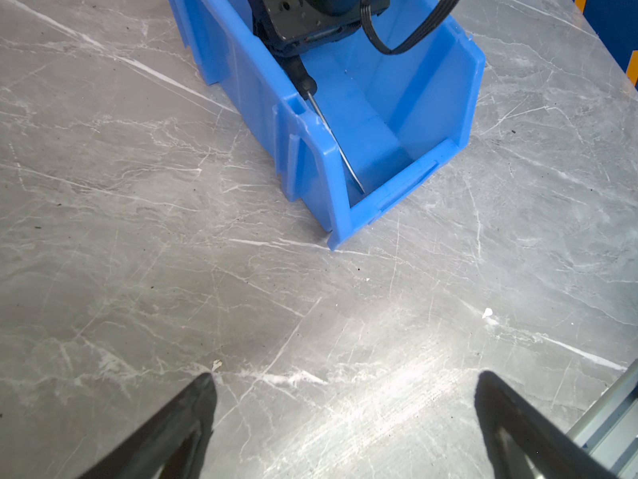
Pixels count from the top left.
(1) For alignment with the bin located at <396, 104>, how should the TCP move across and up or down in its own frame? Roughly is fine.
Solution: right: 5 cm, then up: 7 cm
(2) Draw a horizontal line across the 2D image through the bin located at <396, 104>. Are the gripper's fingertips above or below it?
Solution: below
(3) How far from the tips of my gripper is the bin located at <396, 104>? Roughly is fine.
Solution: 26 cm
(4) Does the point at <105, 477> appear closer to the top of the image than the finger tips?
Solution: no
